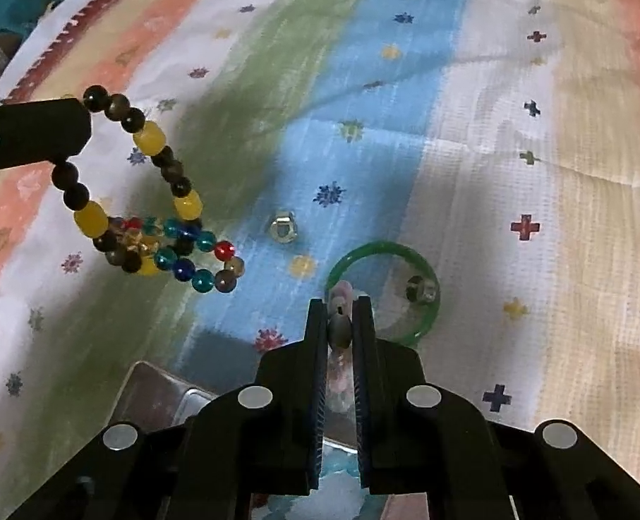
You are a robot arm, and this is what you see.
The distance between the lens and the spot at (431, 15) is 39.1 cm.
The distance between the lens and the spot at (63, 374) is 27.2 cm.
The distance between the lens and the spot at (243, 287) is 29.2 cm.
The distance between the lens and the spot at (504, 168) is 29.2 cm.
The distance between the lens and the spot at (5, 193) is 37.9 cm.
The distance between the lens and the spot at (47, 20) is 52.8 cm.
